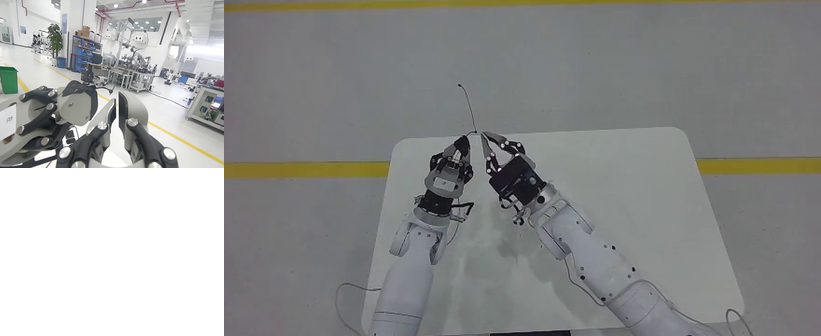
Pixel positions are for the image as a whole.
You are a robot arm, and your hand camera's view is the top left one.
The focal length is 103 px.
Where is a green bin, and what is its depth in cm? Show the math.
Location: (7, 79)
Endpoints: (7, 67), (7, 94)
Size in pixels = 94 - 67 = 27 px
True size ≈ 52.3 cm
Distance from the camera = focal length · true size / size in pixels = 103 · 52.3 / 27 = 199.5 cm
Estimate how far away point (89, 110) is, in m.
0.138
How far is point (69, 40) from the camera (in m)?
4.273
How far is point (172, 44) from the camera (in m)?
5.929
